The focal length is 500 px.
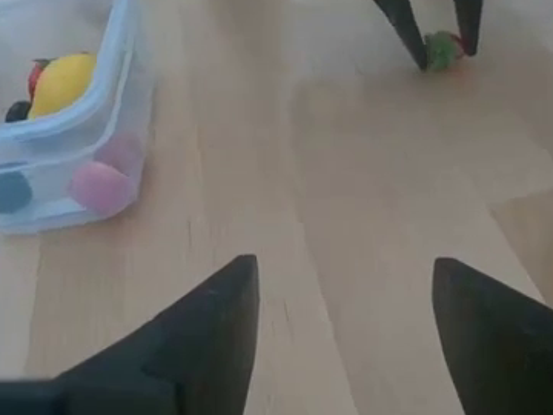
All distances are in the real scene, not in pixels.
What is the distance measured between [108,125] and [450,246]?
0.163m

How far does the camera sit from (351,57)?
32.8 centimetres

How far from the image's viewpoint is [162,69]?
352 millimetres

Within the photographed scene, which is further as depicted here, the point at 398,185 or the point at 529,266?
the point at 398,185

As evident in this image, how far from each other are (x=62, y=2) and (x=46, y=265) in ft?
0.540

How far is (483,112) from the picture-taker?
0.909 ft

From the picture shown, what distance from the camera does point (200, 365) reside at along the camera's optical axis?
66mm

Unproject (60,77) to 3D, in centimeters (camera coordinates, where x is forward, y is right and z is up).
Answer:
(28.8, -12.2, 7.4)

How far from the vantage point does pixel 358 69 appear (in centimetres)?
31.9

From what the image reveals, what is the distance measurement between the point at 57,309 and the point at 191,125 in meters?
0.131

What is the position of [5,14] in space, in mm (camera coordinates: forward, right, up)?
(311, -165, 118)

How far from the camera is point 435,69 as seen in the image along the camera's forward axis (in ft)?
1.007

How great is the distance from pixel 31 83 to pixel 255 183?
0.158 m

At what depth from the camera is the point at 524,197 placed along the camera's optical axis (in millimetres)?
236

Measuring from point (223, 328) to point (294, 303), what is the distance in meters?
0.146

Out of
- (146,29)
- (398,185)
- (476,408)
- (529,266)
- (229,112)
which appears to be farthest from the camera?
(146,29)

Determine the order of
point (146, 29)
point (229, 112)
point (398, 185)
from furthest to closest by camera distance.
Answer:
point (146, 29) → point (229, 112) → point (398, 185)

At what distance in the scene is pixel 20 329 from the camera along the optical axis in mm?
236

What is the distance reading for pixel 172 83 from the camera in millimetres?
339

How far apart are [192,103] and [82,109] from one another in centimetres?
12.4

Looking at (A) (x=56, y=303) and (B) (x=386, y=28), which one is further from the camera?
(B) (x=386, y=28)

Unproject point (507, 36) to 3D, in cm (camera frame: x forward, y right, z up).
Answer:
(31.7, 15.2, 11.3)
